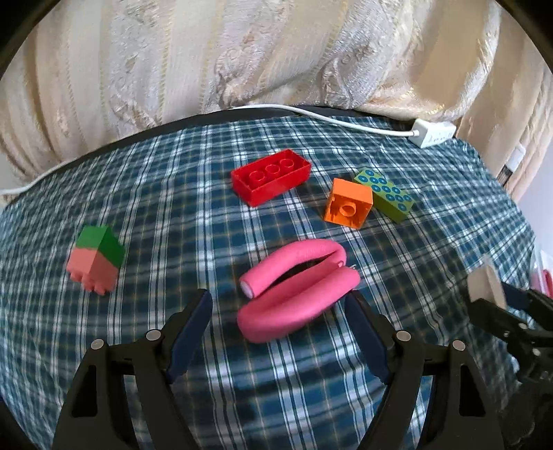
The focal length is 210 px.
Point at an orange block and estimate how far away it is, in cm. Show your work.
Location: (349, 204)
Opposite edges: (344, 226), (356, 181)
Apparent size = sqrt((356 - 344)**2 + (226 - 181)**2) = 47 px
Real size ~ 3.6 cm
Depth = focal length * real size / apparent size = 210 * 3.6 / 47 = 16.1 cm
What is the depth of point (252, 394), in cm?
9.2
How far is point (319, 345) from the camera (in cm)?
11.1
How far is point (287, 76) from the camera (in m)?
0.241
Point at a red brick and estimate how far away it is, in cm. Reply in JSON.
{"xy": [271, 177], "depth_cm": 17.0}
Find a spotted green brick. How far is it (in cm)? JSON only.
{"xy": [385, 196], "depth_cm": 17.0}
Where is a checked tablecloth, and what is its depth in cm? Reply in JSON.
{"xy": [173, 194], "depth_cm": 17.8}
